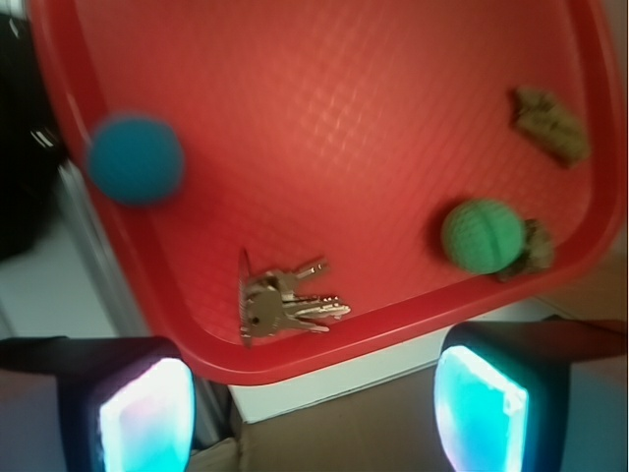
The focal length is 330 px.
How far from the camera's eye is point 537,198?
193 millimetres

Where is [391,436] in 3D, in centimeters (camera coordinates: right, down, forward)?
(5.6, 11.8, 19.0)

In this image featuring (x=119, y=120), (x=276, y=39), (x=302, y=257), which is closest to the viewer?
(x=119, y=120)

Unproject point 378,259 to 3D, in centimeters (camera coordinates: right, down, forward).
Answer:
(4.7, 1.1, 19.0)

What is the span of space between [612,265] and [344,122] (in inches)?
7.69

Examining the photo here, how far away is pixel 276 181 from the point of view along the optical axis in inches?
6.73

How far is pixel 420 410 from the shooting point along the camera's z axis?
0.202 metres

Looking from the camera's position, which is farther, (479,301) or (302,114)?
(479,301)

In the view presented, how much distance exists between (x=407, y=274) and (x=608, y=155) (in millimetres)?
148

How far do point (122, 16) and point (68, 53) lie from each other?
31 millimetres

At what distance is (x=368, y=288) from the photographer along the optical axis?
0.194 meters

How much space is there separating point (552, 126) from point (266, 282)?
7.19 inches

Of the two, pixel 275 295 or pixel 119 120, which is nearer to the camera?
pixel 119 120

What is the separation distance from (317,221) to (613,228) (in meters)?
0.191

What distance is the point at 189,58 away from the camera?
15.1 cm

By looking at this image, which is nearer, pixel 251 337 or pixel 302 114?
pixel 302 114

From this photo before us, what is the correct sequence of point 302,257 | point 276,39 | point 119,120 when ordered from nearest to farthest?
point 119,120 → point 276,39 → point 302,257

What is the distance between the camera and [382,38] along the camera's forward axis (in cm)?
16.0

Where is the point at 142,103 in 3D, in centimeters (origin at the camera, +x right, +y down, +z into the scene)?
(-7.7, -6.7, 15.4)

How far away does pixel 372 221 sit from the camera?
18.3cm

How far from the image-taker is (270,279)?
18.2cm

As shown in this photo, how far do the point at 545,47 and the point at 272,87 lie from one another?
16.1 cm

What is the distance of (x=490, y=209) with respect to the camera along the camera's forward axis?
15.9cm
